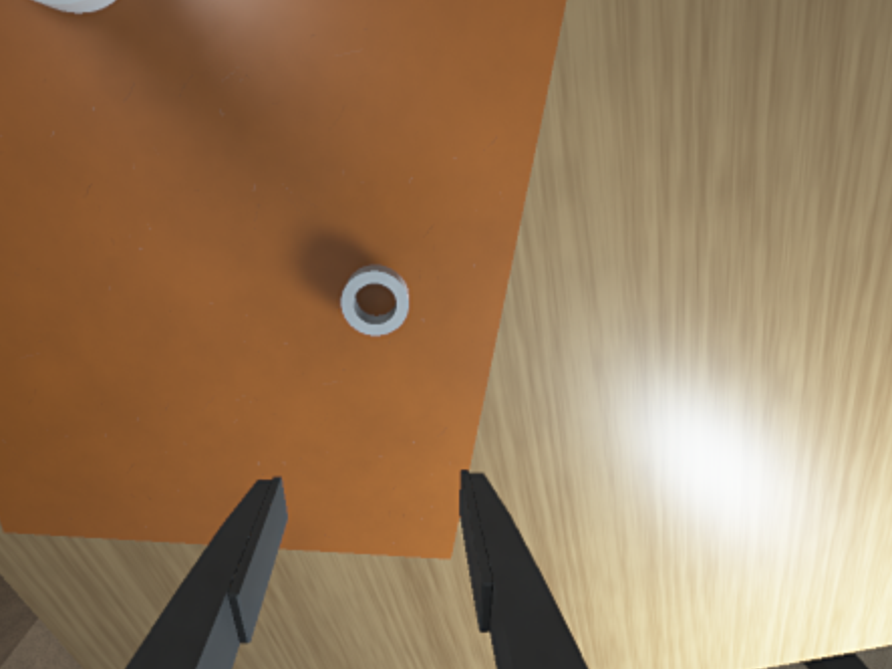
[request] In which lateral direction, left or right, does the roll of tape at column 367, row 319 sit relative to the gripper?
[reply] left
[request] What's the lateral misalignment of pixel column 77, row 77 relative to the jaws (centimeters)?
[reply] left by 19.3 centimeters
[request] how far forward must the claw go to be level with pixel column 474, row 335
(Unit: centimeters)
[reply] ~23.1 centimeters
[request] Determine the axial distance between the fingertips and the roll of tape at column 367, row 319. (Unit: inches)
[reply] ~8.6 inches
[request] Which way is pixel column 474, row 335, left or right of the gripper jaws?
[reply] right
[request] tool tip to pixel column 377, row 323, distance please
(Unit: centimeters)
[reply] ~21.6 centimeters
